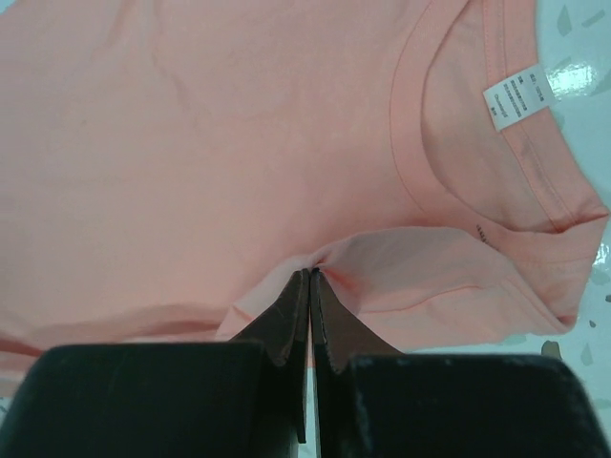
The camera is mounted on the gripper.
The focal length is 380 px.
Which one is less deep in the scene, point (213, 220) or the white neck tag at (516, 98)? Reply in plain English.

Of point (213, 220) and the white neck tag at (516, 98), the one in front from the camera's view is the white neck tag at (516, 98).

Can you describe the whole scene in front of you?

A pink shirt is spread over a pale, shiny surface with a scattered pattern, and its neckline with a white tag is towards the upper right. Part of the shirt is folded or bunched near the tips of your dark gripper, which reaches in from the bottom of the view.

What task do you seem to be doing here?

Folding or arranging a garment

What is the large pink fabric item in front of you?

A pink T-shirt

